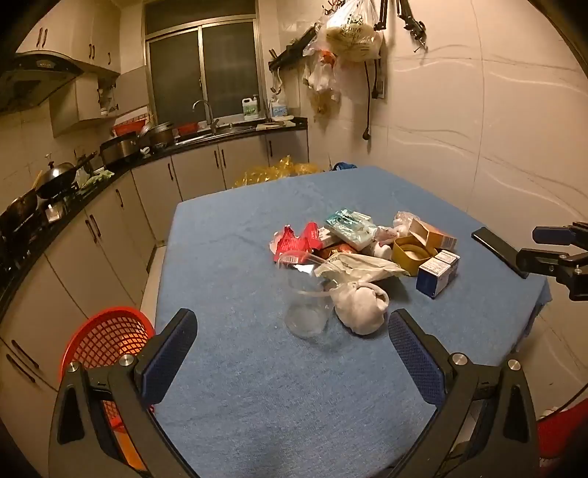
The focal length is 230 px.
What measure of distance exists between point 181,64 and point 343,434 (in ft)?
8.035

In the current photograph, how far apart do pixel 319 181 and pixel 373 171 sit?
8.72 inches

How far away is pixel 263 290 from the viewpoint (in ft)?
0.986

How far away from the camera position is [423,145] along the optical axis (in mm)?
639

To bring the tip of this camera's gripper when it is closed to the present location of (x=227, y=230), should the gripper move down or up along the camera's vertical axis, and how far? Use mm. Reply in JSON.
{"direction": "up", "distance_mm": 63}

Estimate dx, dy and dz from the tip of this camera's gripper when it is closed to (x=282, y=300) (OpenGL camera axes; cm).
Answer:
(-1.3, -3.7, -15.3)

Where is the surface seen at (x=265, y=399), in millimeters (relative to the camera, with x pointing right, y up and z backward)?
(-26, -146, -176)

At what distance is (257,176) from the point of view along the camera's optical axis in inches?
38.19

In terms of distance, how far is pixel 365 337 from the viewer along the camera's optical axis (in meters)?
0.228

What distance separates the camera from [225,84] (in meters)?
1.652

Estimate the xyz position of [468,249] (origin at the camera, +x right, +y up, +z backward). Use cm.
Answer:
(33.8, -1.0, -33.8)

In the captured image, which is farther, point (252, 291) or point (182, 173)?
point (182, 173)

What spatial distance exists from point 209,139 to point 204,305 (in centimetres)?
148.5

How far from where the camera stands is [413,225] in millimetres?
329

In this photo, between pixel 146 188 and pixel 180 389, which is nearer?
pixel 180 389

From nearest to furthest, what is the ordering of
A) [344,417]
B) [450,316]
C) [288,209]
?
1. [344,417]
2. [450,316]
3. [288,209]

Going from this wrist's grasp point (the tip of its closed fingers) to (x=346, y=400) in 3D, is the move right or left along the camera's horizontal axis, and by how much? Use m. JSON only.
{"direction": "right", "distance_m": 0.050}

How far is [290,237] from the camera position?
38.3 centimetres

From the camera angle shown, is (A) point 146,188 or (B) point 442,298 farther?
(A) point 146,188

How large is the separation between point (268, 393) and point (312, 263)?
0.572 ft

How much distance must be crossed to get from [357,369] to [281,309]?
0.118 metres

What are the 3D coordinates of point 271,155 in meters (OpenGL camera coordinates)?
(-0.166, 0.673, -1.607)

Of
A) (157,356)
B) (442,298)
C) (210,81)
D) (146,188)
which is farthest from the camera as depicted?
(210,81)

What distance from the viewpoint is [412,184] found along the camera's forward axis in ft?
2.017

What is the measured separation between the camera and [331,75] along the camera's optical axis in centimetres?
93.6

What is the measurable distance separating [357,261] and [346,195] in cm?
30.5

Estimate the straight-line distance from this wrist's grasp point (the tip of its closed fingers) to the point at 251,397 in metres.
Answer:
0.127
